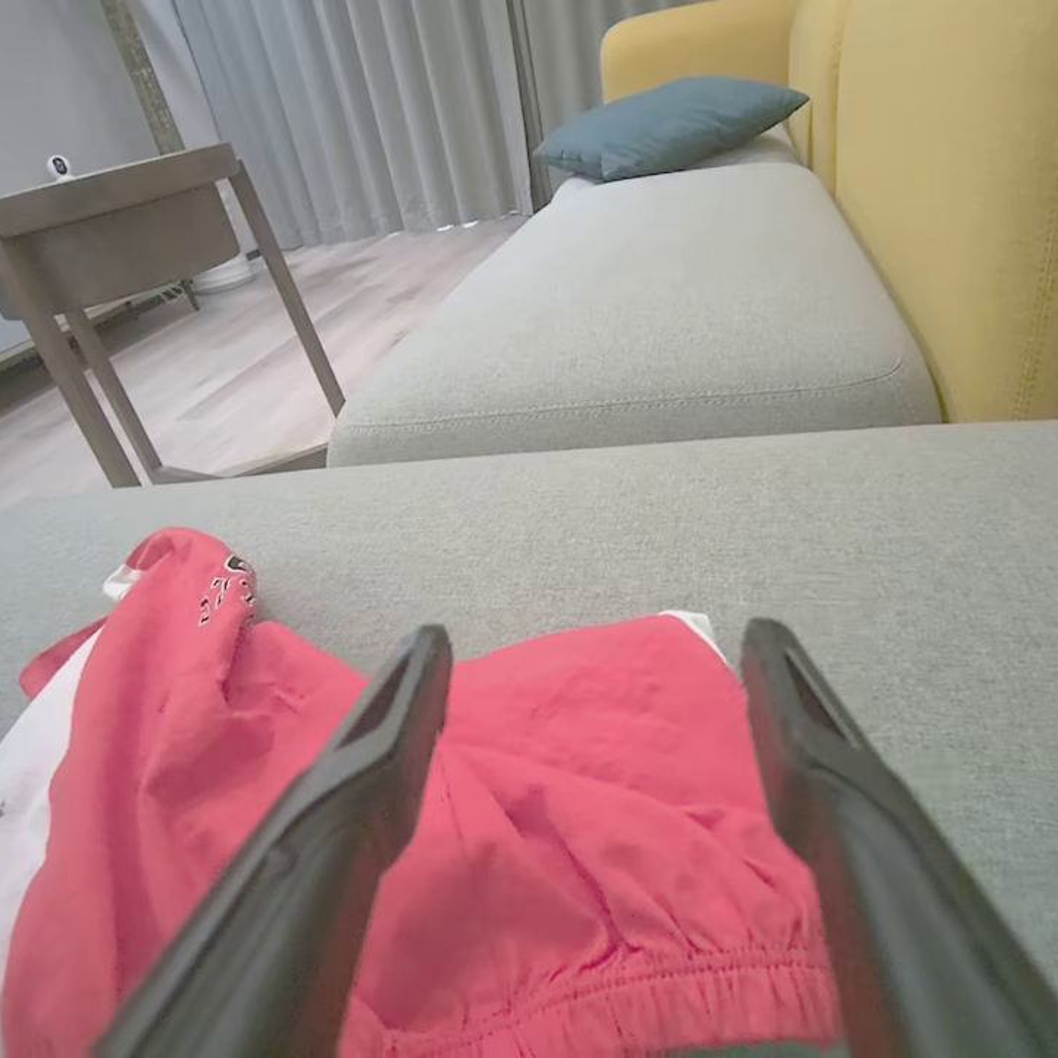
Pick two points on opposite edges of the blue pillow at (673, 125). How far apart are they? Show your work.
Real size ≈ 51.8 cm
Endpoints: (556, 166), (785, 87)
Size in the image = sqrt((785 - 556)^2 + (166 - 87)^2) = 242 px
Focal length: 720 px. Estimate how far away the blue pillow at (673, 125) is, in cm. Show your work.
Depth = focal length * real size / size in the image = 720 * 51.8 / 242 = 154.1 cm
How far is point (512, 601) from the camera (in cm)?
31.3
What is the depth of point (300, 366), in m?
2.021
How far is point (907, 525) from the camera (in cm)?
31.7
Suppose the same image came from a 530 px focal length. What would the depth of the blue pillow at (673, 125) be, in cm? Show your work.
Depth = focal length * real size / size in the image = 530 * 51.8 / 242 = 113.4 cm
